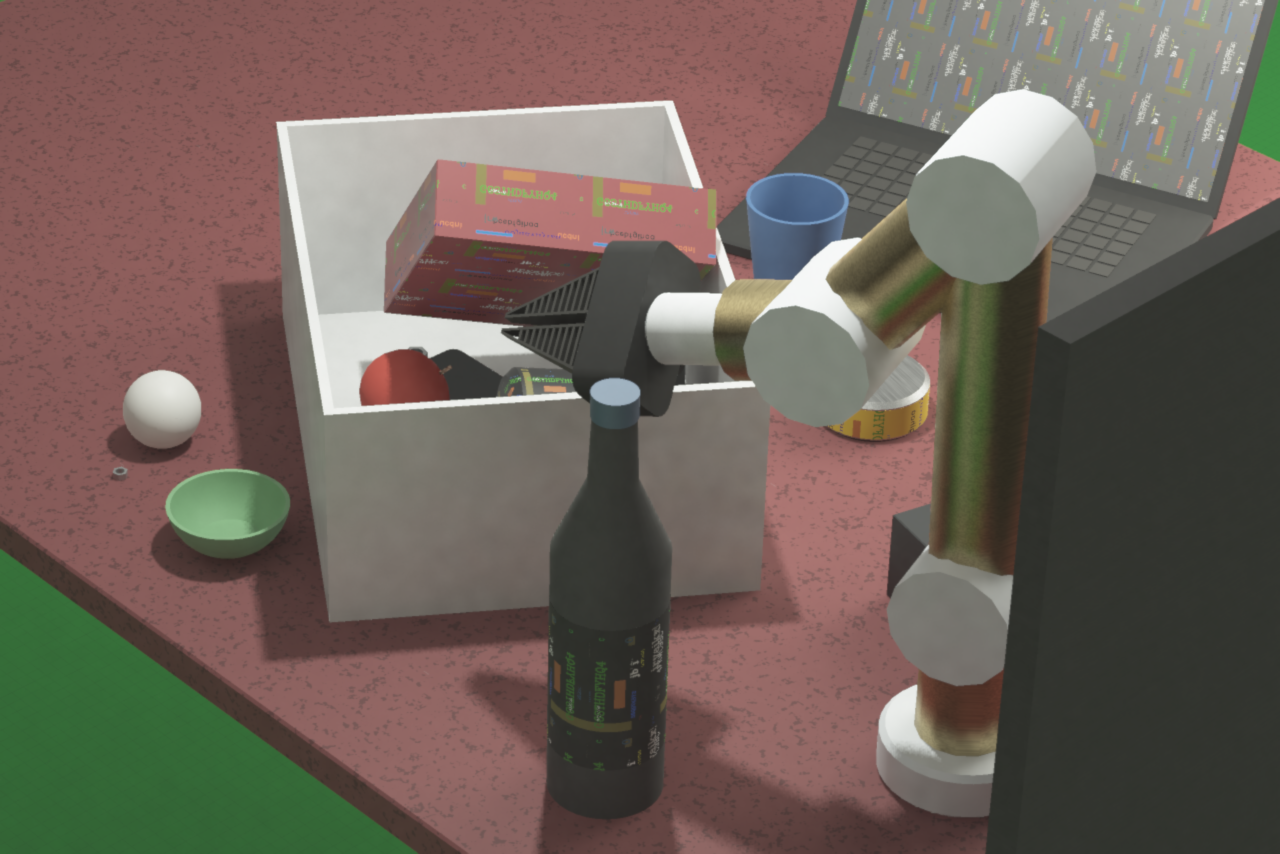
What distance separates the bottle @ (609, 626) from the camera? The bottle @ (609, 626) sits about 7.5 ft away.
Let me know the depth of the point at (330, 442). Depth: 8.0 ft.
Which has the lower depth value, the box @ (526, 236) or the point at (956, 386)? Pretty sure it's the point at (956, 386).
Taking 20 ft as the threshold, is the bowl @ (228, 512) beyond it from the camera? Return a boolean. False
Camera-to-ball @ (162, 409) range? The depth is 8.7 ft.
